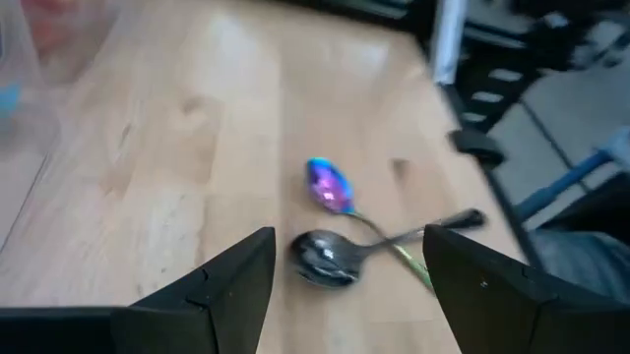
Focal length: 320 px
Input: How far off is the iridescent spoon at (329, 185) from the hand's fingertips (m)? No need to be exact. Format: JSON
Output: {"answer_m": 0.11}
